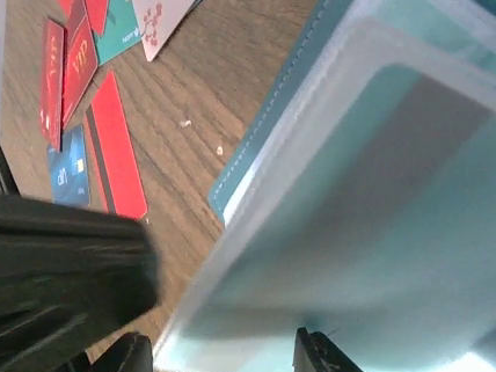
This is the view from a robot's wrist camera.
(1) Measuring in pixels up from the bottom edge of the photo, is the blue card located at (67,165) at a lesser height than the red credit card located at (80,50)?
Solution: Yes
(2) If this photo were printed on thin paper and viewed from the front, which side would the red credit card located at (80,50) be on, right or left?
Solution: Left
